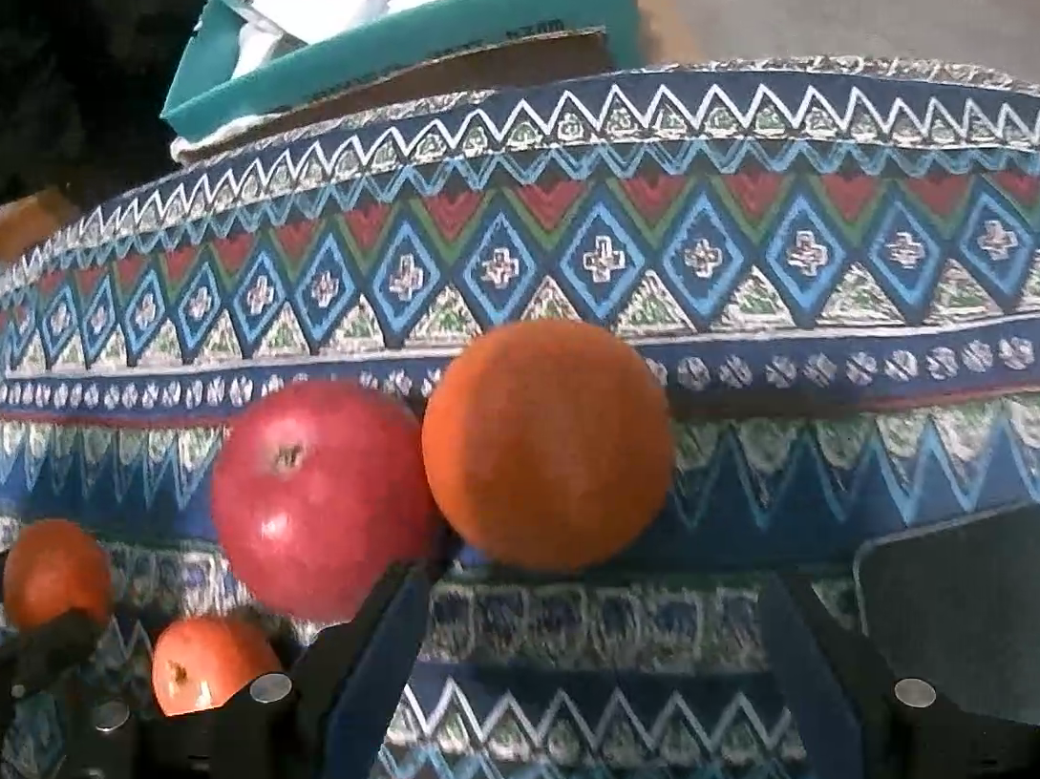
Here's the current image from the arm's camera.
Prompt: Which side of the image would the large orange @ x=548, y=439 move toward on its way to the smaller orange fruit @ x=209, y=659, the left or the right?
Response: left

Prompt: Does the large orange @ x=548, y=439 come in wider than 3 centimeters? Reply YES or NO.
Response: YES

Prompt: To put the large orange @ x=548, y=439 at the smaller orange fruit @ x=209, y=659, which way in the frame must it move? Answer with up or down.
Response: down

